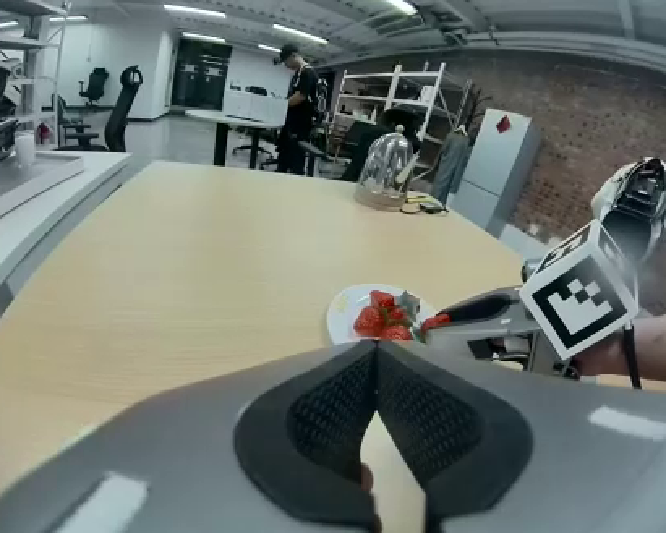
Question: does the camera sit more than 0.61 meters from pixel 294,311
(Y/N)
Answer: N

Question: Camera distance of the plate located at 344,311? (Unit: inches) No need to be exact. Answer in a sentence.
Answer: The z-distance from the camera to the plate located at 344,311 is 12 inches.

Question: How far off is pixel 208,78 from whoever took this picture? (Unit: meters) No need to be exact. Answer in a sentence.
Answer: Seen from the camera, pixel 208,78 lies at a depth of 4.63 meters.

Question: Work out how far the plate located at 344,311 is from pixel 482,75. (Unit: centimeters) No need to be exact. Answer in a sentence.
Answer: From the plate located at 344,311 to pixel 482,75 it is 377 centimeters.

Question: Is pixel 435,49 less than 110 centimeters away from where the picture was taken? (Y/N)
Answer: N

